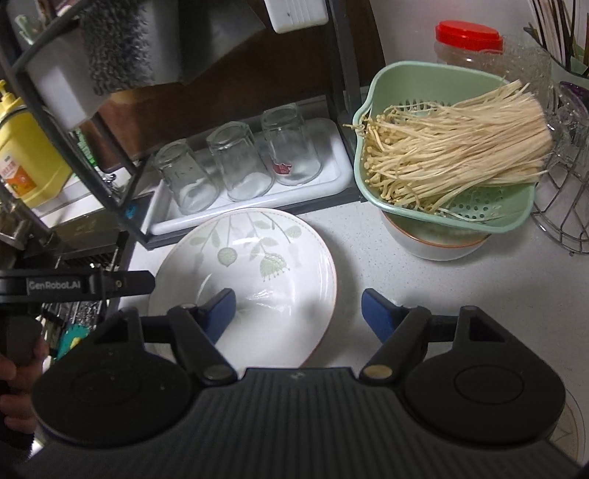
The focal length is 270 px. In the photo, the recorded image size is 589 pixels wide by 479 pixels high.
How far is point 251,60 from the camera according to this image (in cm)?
24.7

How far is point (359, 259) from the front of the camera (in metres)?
0.25

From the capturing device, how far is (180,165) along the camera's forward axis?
0.31 metres

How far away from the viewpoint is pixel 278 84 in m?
0.27

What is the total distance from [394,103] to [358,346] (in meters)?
0.20

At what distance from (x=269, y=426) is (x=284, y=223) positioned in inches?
9.01

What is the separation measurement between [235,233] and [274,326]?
0.354 feet

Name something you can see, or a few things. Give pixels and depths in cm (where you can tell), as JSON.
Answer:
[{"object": "white bowl", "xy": [434, 247], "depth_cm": 17.9}, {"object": "wire glass stand", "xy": [563, 206]}, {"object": "red-lidded jar", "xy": [467, 47], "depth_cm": 21.7}, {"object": "white plate", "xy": [250, 265], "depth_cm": 27.1}]

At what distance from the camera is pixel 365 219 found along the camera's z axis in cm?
28.1

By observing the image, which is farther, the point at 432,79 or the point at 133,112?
the point at 133,112

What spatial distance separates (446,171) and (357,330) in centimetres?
14.3

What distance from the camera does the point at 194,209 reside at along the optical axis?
339 millimetres

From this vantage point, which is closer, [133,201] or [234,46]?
[234,46]

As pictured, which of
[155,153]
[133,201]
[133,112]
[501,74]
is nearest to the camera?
[501,74]

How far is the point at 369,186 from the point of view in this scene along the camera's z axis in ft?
0.62

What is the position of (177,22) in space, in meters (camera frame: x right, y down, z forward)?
(-0.091, -0.154, 0.148)

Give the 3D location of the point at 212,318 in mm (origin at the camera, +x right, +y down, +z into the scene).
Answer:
(-35, 37, 102)

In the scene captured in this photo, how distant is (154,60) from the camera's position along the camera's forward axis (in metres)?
0.17
